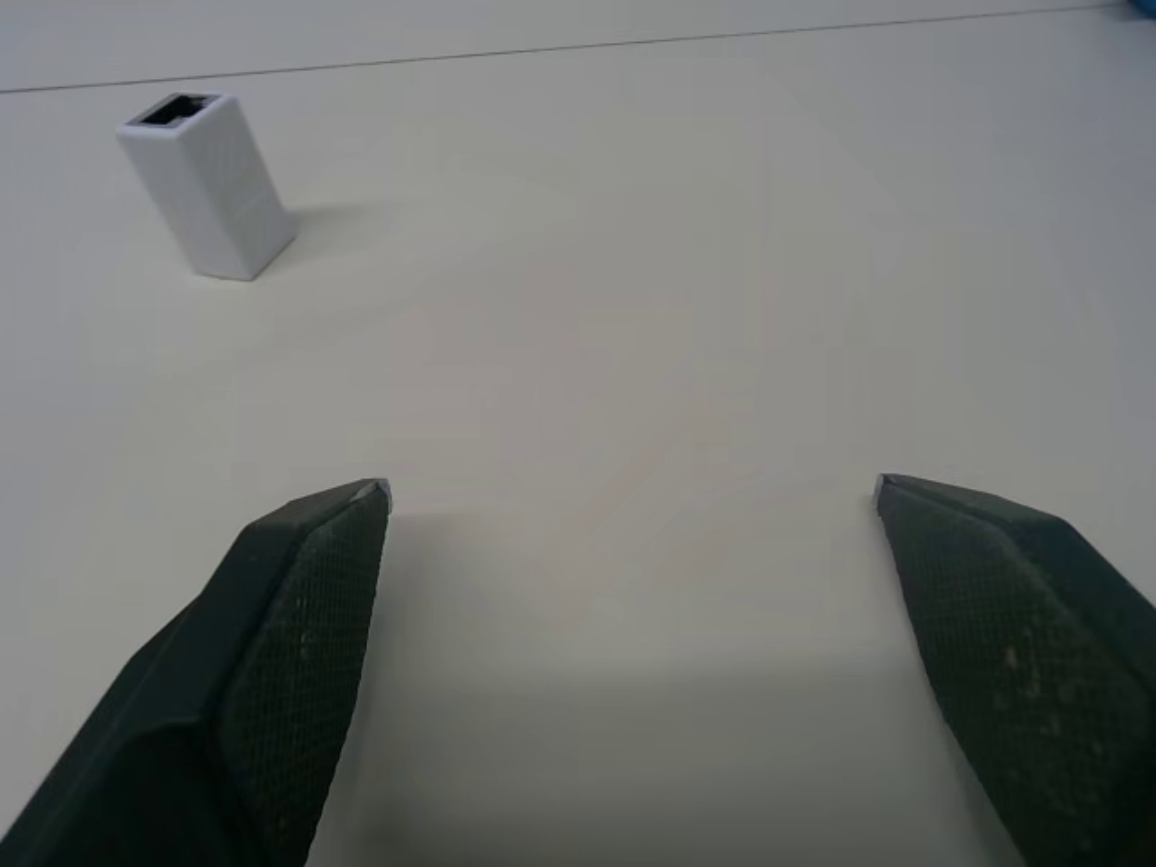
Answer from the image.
The coupler at (x=205, y=186) has a width of 23 millimetres.
Looking through the camera, the coupler at (x=205, y=186) is about 137 millimetres away.
